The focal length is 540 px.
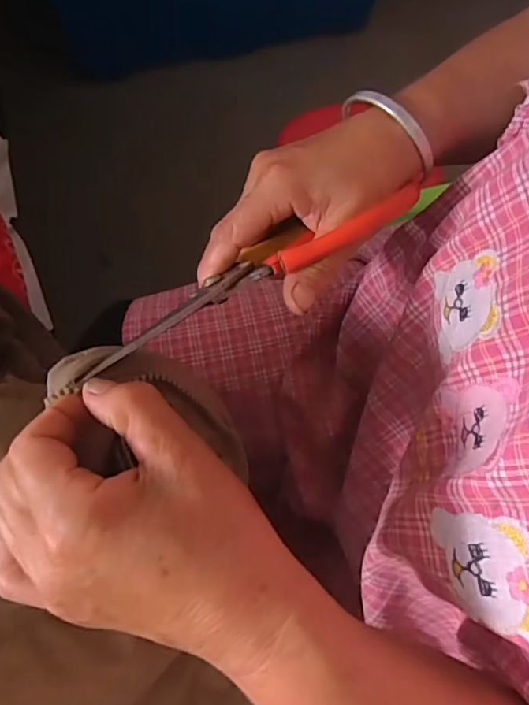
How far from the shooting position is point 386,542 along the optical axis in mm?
289

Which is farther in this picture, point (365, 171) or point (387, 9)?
point (387, 9)

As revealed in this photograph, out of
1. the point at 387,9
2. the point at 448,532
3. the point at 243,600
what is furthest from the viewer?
the point at 387,9

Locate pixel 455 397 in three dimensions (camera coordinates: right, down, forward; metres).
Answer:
(0.096, 0.020, 0.268)

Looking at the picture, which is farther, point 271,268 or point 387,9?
point 387,9

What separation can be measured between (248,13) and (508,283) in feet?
3.630

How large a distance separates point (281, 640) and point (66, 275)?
3.260ft

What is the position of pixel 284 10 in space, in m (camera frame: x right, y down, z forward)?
(0.046, -0.746, 1.092)

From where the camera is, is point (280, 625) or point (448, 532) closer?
point (280, 625)

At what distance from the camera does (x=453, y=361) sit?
0.268m

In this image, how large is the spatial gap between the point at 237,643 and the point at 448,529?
10.7 cm

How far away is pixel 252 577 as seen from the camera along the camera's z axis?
0.653 feet

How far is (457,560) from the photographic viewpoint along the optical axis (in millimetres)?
245

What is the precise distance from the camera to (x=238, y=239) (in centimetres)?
27.6

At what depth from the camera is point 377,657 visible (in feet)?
0.739

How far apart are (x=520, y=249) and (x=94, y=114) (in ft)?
3.092

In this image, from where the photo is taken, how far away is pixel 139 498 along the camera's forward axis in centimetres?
19.6

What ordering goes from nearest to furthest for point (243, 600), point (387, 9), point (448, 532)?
1. point (243, 600)
2. point (448, 532)
3. point (387, 9)

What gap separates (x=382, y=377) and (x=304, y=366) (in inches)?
3.73

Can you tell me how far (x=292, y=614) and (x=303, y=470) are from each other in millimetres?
264

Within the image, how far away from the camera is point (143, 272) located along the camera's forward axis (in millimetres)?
1136

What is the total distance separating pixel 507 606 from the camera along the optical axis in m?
0.226

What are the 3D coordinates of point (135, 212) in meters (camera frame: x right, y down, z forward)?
(-0.263, -0.299, 1.089)
